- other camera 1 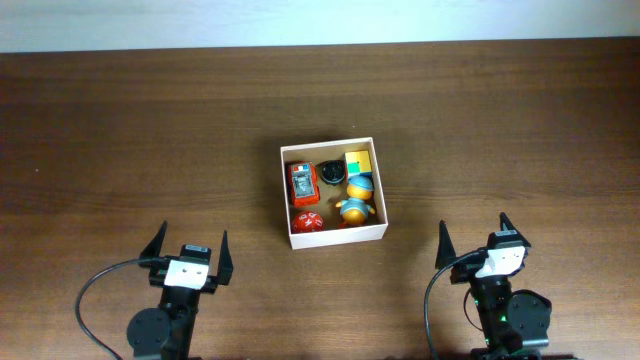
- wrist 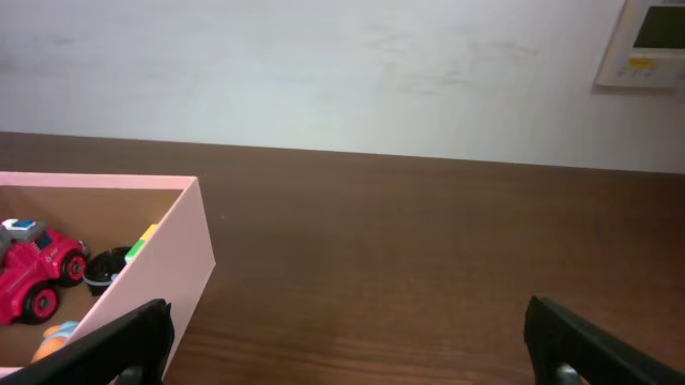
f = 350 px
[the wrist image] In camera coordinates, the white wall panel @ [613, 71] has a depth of 0.508 metres.
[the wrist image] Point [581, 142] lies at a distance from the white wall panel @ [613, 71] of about 0.115 metres.
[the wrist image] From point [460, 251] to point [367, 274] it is 0.114 metres.
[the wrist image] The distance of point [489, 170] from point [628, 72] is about 0.237 metres.
